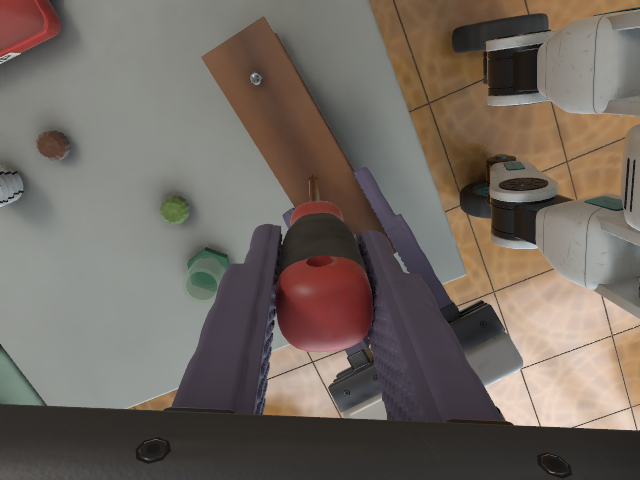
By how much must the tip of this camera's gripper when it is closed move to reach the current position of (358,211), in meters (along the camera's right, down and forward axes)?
(0.030, -0.028, 0.164)

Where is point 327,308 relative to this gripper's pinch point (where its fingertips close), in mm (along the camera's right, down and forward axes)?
(3, 15, -62)

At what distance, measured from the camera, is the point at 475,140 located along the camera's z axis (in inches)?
51.00

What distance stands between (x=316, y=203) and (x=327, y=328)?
93 millimetres

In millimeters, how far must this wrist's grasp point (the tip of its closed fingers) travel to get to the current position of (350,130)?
311

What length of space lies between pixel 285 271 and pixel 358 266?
0.024 meters

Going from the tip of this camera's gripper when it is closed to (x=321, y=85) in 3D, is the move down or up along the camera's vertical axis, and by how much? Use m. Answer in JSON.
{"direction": "up", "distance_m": 0.160}

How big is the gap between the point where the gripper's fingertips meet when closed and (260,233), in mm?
31

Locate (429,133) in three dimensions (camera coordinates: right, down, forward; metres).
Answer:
(0.295, -0.287, 1.286)

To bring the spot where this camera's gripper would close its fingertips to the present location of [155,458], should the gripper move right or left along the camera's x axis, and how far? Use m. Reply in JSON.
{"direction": "left", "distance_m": 0.022}

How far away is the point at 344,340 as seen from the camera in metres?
0.152

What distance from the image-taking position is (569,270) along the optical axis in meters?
0.732

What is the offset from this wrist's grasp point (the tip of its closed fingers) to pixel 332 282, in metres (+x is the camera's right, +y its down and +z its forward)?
(0.004, 0.007, -0.062)

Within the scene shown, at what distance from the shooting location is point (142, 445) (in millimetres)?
68

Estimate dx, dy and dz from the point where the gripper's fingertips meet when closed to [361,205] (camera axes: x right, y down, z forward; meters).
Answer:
(0.033, -0.033, 0.163)

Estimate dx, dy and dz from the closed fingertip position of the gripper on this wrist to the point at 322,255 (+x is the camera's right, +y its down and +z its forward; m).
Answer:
(0.001, -0.001, -0.049)

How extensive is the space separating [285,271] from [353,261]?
23 millimetres

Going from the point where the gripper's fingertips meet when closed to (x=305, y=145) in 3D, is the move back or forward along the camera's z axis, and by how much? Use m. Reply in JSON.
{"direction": "forward", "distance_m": 0.147}

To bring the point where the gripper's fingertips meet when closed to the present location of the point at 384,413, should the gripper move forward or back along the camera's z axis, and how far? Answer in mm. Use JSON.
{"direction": "forward", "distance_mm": 126}

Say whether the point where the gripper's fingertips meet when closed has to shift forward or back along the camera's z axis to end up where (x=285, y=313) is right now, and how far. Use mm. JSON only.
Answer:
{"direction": "back", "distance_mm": 58}
